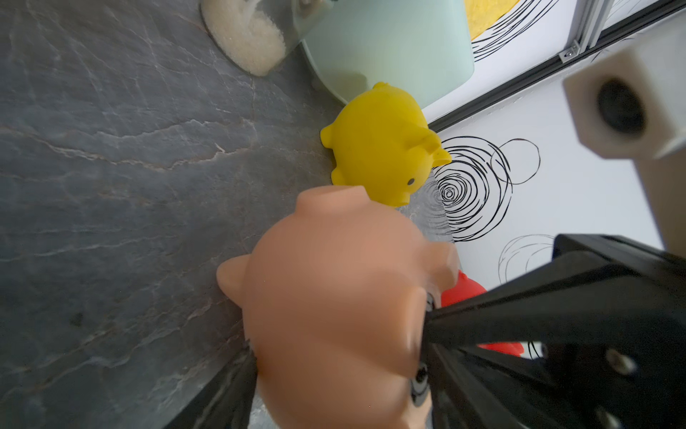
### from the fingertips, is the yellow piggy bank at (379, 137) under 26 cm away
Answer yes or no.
Yes

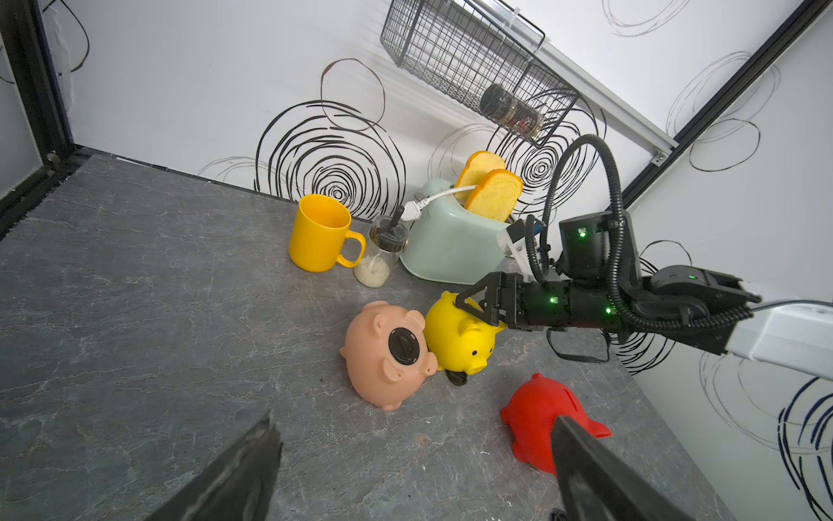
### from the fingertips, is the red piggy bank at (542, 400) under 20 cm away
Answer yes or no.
No

